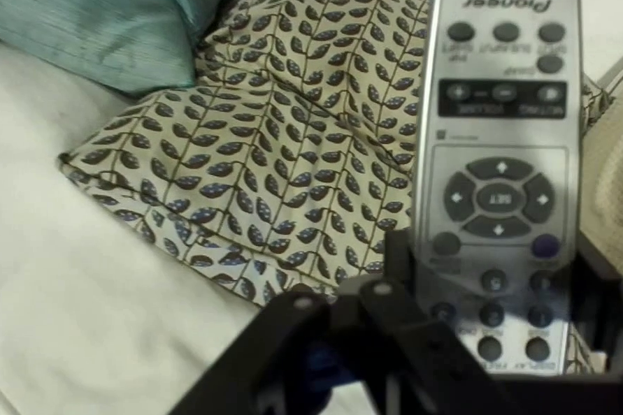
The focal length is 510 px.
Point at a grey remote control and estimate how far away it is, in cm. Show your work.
Position in the image: (503, 131)
Opposite edges: (417, 159), (579, 167)
Size in the image = √((579 - 417)² + (167 - 159)²) = 162 px
Actual size ≈ 4.5 cm
Distance from the camera = focal length × actual size / size in the image = 510 × 4.5 / 162 = 14.2 cm
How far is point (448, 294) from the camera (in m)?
0.147
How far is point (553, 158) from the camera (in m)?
0.144
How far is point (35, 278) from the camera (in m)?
0.363
